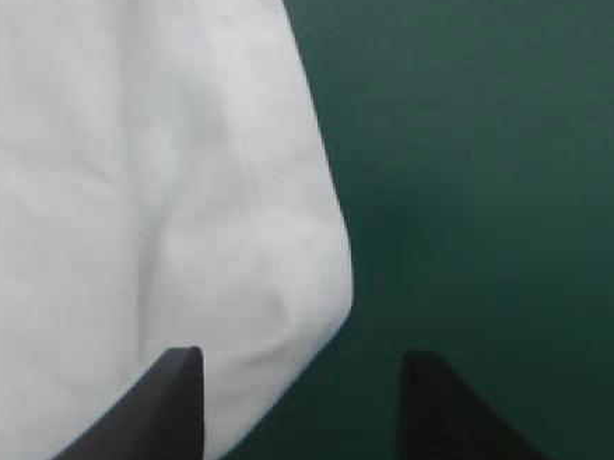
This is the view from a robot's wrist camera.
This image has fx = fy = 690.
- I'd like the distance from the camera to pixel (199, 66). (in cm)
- About 18.1 cm.
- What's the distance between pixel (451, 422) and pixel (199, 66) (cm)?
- About 12.1 cm.
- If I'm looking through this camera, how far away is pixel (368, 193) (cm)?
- About 19.1 cm.
